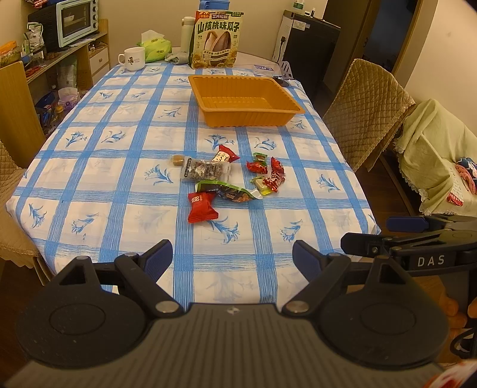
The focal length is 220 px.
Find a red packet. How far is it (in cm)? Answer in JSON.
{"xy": [202, 206], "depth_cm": 34.3}
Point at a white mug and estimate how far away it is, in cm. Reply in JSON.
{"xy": [131, 59], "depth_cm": 67.1}
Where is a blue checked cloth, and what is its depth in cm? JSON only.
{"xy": [119, 185], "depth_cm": 37.1}
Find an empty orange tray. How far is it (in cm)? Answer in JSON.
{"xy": [244, 115], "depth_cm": 50.7}
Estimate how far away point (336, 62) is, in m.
2.524
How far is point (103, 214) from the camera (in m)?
0.327
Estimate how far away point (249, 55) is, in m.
1.013
